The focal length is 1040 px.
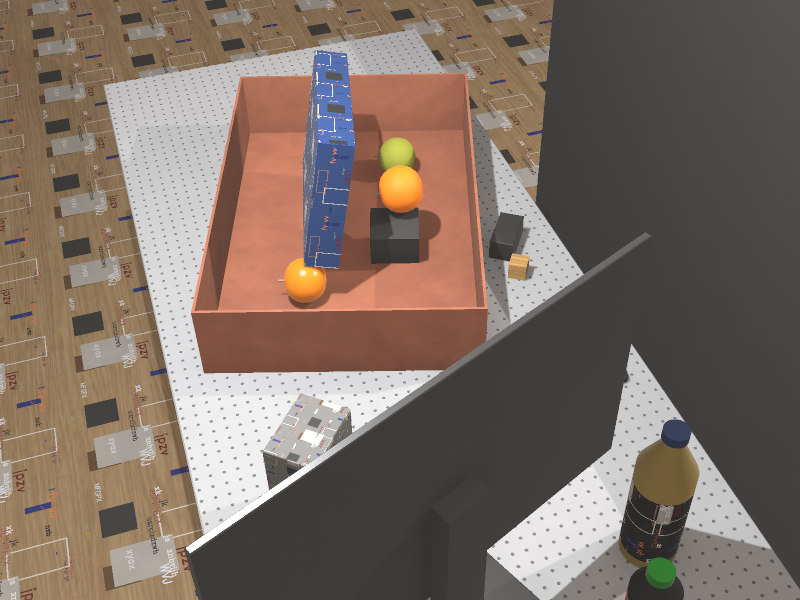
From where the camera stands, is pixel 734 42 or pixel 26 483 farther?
pixel 26 483

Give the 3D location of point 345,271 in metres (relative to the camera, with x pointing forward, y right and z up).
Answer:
(1.633, -0.086, 0.045)

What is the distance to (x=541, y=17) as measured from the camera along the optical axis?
3.747 m

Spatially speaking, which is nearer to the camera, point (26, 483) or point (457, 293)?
point (457, 293)

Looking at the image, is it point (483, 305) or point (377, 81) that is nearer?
point (483, 305)

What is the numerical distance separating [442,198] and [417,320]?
0.407 m

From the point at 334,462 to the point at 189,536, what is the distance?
1.456 metres

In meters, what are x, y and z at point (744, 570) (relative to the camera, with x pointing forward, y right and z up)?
(1.237, 0.409, -0.322)

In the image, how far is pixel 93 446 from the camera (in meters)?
2.354

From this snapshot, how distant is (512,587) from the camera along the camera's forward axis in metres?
1.215

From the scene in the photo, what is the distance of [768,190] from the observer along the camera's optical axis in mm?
1655

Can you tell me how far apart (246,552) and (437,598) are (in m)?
0.332

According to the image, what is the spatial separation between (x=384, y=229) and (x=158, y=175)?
1.542 feet

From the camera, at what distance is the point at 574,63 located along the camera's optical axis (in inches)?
88.13

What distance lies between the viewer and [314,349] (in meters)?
1.451

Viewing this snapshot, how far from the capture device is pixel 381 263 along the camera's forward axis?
1645mm

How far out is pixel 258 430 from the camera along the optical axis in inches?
55.38

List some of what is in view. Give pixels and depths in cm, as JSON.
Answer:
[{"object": "bottle", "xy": [659, 497], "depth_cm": 114.3}, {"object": "box", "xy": [327, 160], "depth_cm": 143.5}]
